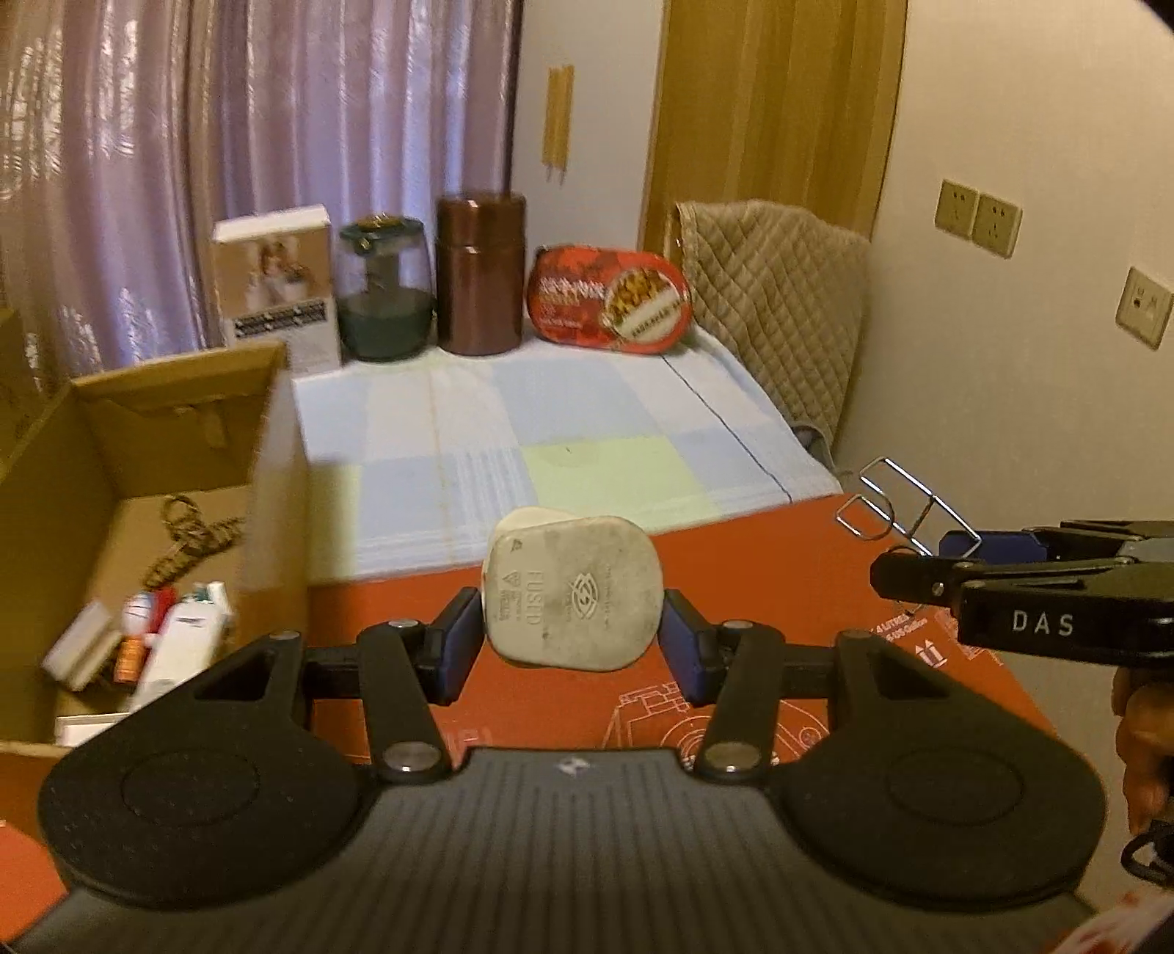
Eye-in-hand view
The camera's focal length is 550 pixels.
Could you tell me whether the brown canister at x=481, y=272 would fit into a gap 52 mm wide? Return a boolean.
false
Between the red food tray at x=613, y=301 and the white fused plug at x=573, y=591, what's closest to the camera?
the white fused plug
